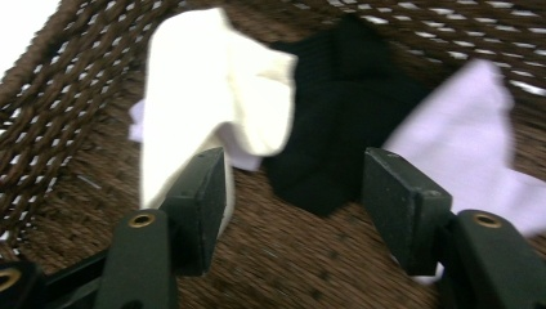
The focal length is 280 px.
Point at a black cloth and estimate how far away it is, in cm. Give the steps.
Pixel: (335, 116)
Endpoints: (272, 185), (375, 31)
Apparent span = √((375 − 272)² + (185 − 31)²) = 185 px
Physical span ≈ 11.7 cm
Distance from the camera = focal length × physical span / apparent span = 280 × 11.7 / 185 = 17.7 cm
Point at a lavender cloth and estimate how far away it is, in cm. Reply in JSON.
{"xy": [465, 129], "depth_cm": 14.5}
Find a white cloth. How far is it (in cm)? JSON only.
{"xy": [207, 97], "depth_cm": 14.1}
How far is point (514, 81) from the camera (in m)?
0.174
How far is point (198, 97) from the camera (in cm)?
14.1
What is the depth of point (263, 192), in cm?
18.2
